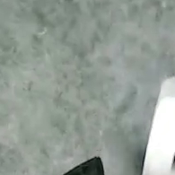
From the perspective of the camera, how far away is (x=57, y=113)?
146mm

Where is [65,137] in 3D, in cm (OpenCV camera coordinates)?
(-0.8, 1.8, 15.0)

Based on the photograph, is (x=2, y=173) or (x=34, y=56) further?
(x=2, y=173)

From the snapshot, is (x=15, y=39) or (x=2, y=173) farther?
(x=2, y=173)

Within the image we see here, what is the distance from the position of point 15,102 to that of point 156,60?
5.2 cm

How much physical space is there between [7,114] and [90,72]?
0.116 ft

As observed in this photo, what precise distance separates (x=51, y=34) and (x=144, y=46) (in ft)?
0.098

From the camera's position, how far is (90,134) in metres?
0.147

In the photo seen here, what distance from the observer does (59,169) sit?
0.157 m

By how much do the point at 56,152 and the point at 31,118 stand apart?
1.6 centimetres

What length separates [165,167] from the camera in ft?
0.412

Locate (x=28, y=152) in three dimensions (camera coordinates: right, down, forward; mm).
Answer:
(-22, 25, 156)

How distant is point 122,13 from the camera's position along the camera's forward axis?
0.409 ft

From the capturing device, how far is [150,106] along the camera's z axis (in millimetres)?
138

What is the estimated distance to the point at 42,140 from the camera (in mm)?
152

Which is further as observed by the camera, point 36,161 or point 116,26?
point 36,161

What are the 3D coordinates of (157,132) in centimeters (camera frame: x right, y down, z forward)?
(2.1, 1.4, 12.2)

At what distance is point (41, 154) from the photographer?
0.155 m

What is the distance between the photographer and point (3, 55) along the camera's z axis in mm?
139

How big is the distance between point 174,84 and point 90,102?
31 millimetres

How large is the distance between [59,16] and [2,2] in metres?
0.018
